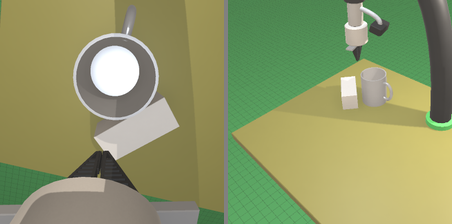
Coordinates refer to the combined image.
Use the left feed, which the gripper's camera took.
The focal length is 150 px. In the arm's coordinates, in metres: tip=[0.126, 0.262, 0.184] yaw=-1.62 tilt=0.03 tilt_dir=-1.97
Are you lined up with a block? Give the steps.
Block: at (136, 128)
Spot straight below the gripper: (107, 108)
Error right in the picture ≈ 0.045 m
Error up in the picture ≈ -0.015 m
Picture right, in the arm's axes = (cos(yaw), sin(yaw)) = (cos(-1.62), sin(-1.62)) = (-0.049, -0.999)
Picture up, in the arm's axes = (-sin(yaw), cos(yaw)) = (0.999, -0.049)
Move = error right × picture right + error up × picture up = 0.045 × (-0.049, -0.999) + (-0.015) × (0.999, -0.049) = (-0.017, -0.044) m
New position = tip + move = (0.126, 0.262) + (-0.017, -0.044) = (0.109, 0.218) m
Length of the move = √((-0.017)² + (-0.044)²) = 0.047 m
Lined up (within 0.02 m)? 0.047 ≥ 0.02, so no
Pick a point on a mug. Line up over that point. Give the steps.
Mug: at (116, 74)
Spot straight below the gripper: (107, 108)
Error right in the picture ≈ 0.017 m
Error up in the picture ≈ 0.061 m
Picture right, in the arm's axes = (cos(yaw), sin(yaw)) = (cos(-1.62), sin(-1.62)) = (-0.049, -0.999)
Picture up, in the arm's axes = (-sin(yaw), cos(yaw)) = (0.999, -0.049)
Move = error right × picture right + error up × picture up = 0.017 × (-0.049, -0.999) + 0.061 × (0.999, -0.049) = (0.060, -0.020) m
New position = tip + move = (0.126, 0.262) + (0.060, -0.020) = (0.186, 0.242) m
Length of the move = √(0.060² + (-0.020)²) = 0.063 m
Lined up before the move (within 0.02 m)? 0.063 ≥ 0.02, so no
